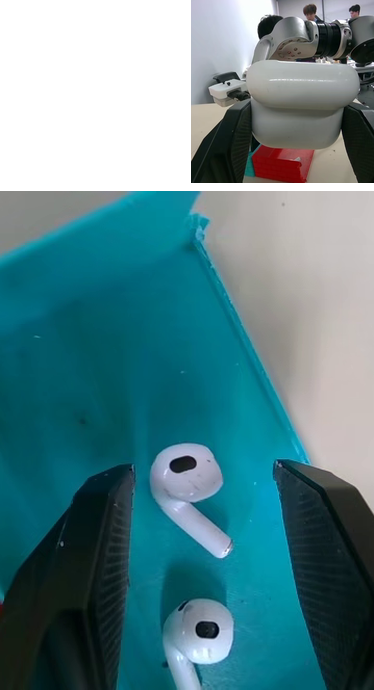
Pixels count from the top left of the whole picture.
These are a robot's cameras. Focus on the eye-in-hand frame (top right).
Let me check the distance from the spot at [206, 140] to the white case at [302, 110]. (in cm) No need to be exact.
5 cm

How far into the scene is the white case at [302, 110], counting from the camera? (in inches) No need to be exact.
3 in

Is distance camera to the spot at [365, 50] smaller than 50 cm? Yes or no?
yes

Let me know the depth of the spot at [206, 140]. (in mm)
63 mm

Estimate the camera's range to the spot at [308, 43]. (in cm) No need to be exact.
24 cm

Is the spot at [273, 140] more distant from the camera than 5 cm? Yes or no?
yes

